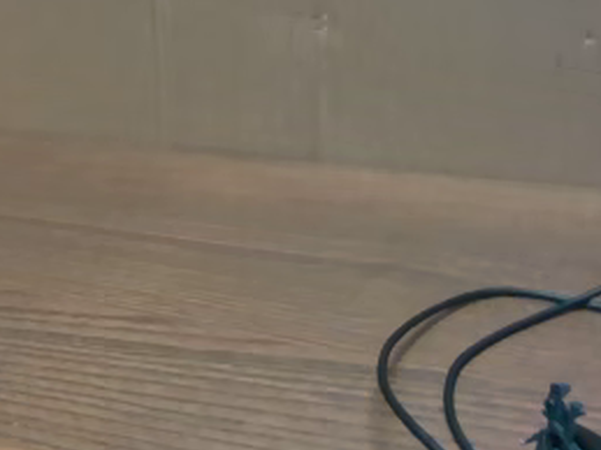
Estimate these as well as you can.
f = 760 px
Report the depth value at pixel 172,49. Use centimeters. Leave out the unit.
65.3
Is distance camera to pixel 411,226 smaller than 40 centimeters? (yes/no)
No
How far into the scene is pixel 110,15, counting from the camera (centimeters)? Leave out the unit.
65.3
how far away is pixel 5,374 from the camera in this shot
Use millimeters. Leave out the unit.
399
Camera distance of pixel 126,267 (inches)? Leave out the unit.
19.8
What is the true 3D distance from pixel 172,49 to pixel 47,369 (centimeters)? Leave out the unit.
34.4
